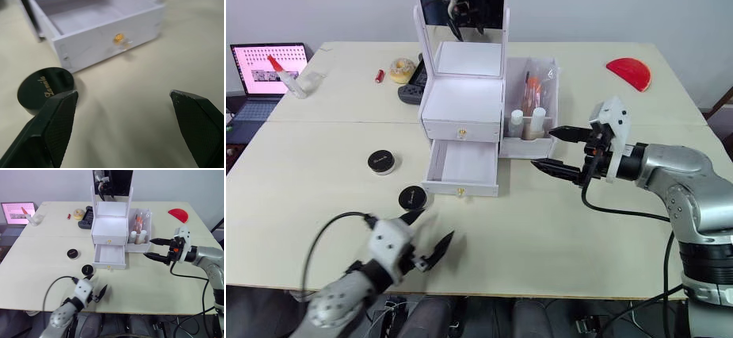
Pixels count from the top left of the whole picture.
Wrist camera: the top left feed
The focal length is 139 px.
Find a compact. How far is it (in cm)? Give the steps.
Position in the image: (45, 89)
Edges: (19, 101), (68, 72)
Span in the image = √((68 − 19)² + (101 − 72)²) = 57 px
Actual span ≈ 5.5 cm
Distance = focal length × actual span ÷ span in the image = 139 × 5.5 ÷ 57 = 13.4 cm
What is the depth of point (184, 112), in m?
0.083
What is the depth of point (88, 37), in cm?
15.6
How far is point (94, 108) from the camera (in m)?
0.144
